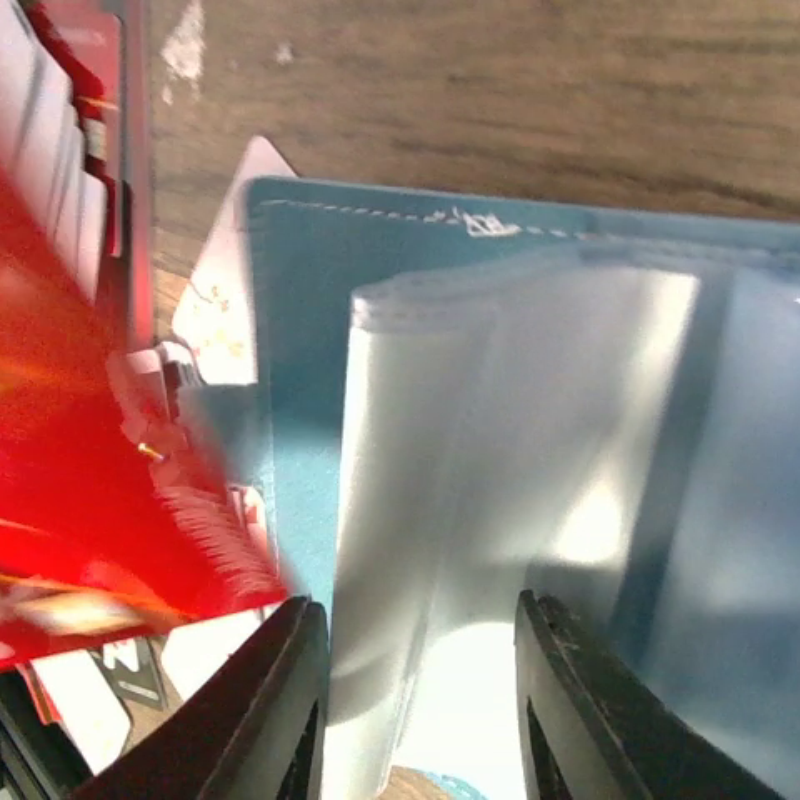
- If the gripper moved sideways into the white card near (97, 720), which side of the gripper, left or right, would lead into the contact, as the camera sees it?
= left
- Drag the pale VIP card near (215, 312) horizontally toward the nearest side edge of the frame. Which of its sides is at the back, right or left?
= right
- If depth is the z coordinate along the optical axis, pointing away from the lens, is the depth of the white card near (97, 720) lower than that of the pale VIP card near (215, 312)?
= no
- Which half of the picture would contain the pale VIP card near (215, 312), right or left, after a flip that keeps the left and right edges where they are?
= left
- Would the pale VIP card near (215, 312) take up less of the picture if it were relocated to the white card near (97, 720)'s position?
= yes
